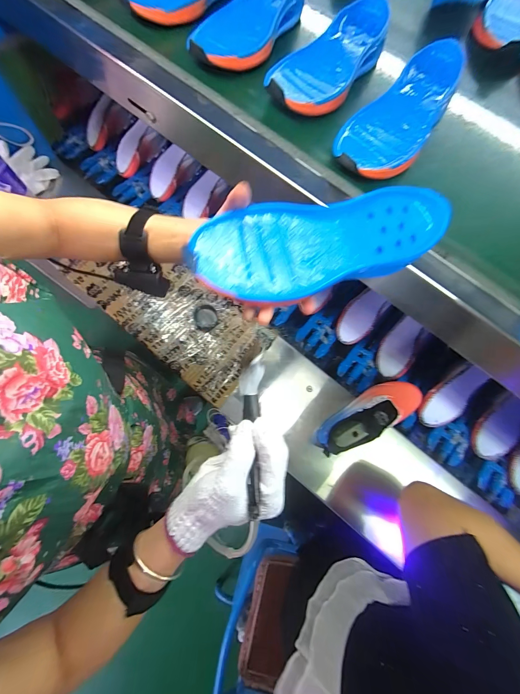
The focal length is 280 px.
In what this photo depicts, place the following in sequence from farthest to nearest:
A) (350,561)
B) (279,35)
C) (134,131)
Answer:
(134,131), (350,561), (279,35)

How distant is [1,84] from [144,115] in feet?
1.817

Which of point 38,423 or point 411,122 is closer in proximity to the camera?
point 38,423

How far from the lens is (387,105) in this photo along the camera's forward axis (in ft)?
1.257

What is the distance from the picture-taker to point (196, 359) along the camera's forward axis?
26.57 inches

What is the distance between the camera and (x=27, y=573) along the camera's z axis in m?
0.190

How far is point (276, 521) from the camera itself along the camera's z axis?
1023 millimetres

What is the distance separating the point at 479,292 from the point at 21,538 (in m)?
0.491

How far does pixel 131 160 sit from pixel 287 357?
747 mm

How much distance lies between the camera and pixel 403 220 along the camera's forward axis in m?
0.296

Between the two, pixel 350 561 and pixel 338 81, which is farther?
pixel 350 561

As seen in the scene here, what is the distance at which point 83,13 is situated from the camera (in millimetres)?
438

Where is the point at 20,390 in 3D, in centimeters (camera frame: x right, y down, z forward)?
(-16.0, 2.9, 18.6)

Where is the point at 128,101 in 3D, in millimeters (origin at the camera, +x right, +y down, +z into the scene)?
(-221, -411, 466)

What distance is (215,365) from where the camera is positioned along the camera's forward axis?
0.675 m

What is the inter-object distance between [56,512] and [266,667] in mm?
904

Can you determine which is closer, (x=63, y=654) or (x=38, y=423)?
(x=38, y=423)

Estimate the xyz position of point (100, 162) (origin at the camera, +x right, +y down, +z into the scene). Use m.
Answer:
(-0.485, -0.561, 0.846)

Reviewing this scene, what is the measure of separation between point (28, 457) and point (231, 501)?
16.0 cm

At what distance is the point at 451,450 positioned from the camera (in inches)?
27.03

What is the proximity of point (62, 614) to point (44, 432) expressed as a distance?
0.875ft

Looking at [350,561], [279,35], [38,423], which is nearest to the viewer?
[38,423]

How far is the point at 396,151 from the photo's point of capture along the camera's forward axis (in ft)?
1.217
